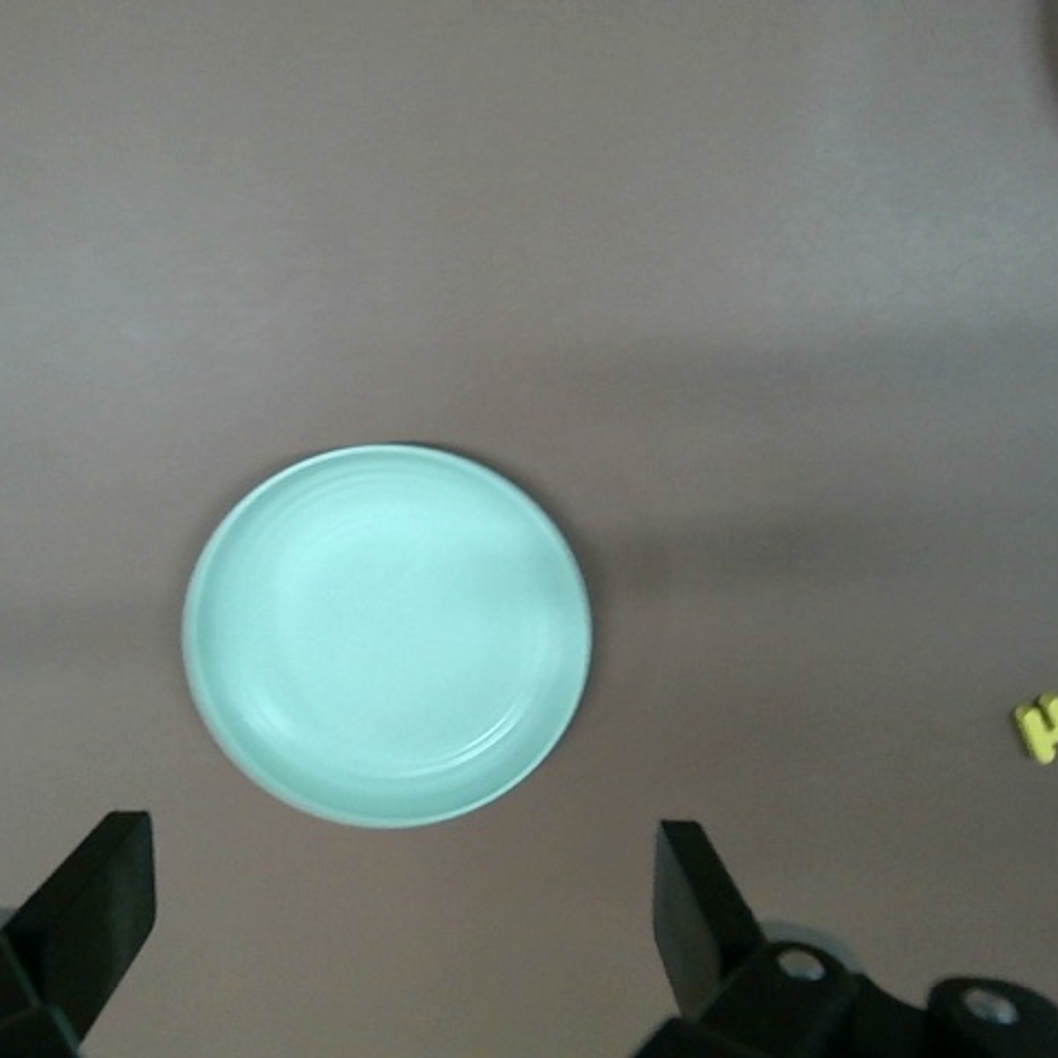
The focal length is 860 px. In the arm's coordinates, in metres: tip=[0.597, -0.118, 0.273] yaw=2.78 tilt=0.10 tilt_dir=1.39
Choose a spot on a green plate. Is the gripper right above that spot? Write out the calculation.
Green plate: at (386, 616)
Spot straight below the gripper: (428, 557)
Error right in the picture ≈ -0.023 m
Error up in the picture ≈ -0.031 m
Picture right, in the arm's axes = (cos(yaw), sin(yaw)) = (cos(2.78), sin(2.78)) = (-0.935, 0.354)
Picture up, in the arm's axes = (-sin(yaw), cos(yaw)) = (-0.354, -0.935)
Move = error right · picture right + error up · picture up = -0.023 · (-0.935, 0.354) + (-0.031) · (-0.354, -0.935) = (0.032, 0.021) m
Target = tip + move = (0.597, -0.118) + (0.032, 0.021) = (0.629, -0.097) m
Distance to move = √(0.032² + 0.021²) = 0.038 m
Lined up (within 0.02 m)? 0.038 ≥ 0.02, so no
